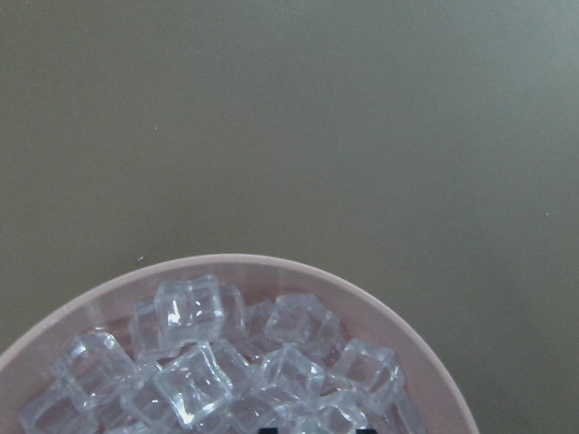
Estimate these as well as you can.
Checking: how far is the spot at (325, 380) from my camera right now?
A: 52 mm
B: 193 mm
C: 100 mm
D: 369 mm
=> B
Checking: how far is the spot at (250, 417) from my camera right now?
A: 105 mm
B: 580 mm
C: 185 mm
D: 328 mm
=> C
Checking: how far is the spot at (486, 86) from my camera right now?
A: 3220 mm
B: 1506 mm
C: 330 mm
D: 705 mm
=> C
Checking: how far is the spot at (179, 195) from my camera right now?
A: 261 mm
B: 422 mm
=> A
